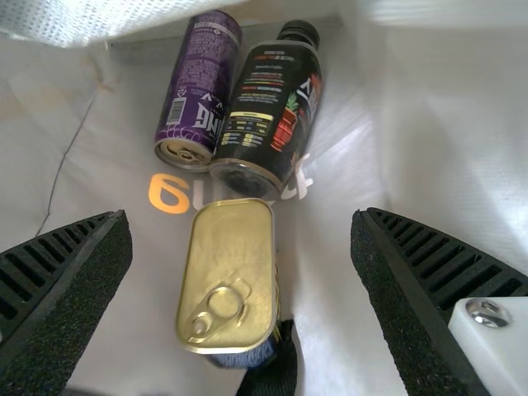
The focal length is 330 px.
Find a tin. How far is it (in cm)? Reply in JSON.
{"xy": [228, 315], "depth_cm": 18.7}
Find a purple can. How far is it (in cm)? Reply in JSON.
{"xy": [191, 119], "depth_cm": 25.1}
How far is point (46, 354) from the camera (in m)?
0.067
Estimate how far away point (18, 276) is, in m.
0.076
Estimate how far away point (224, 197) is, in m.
0.278
